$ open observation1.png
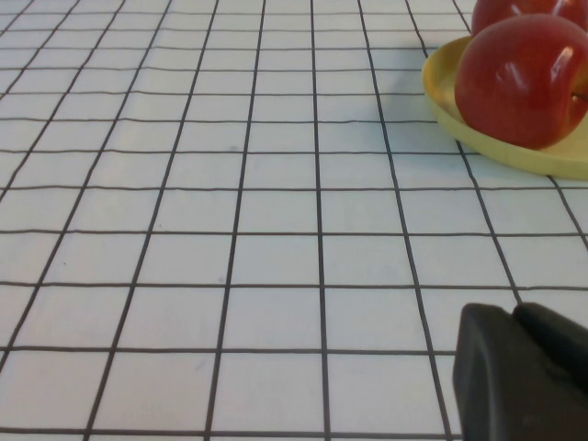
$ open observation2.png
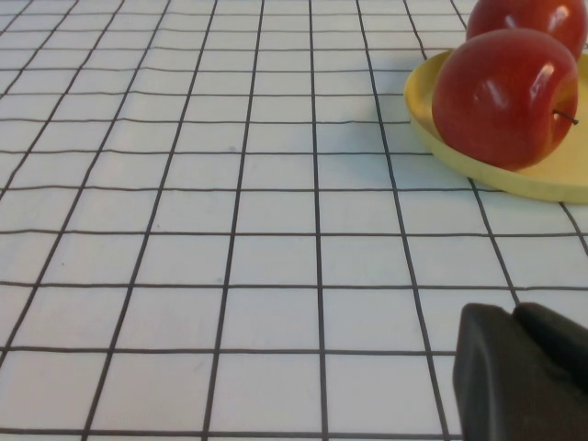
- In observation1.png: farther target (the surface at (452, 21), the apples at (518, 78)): the surface at (452, 21)
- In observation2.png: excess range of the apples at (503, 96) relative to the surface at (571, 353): 22.2 cm
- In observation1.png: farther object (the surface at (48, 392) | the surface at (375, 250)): the surface at (375, 250)
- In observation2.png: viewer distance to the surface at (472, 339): 9.7 cm
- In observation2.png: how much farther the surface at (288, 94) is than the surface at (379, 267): 13.6 cm
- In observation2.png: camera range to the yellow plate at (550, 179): 34.0 cm
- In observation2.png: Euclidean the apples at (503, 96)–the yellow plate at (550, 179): 6.5 cm
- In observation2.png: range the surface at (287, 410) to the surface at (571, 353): 16.4 cm
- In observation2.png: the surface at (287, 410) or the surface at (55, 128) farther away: the surface at (55, 128)
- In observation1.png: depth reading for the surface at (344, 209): 32.9 cm
